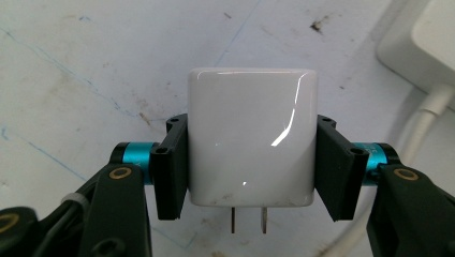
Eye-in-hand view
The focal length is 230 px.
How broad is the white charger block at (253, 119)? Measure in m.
~0.048 m
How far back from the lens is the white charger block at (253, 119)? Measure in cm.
~8.7 cm
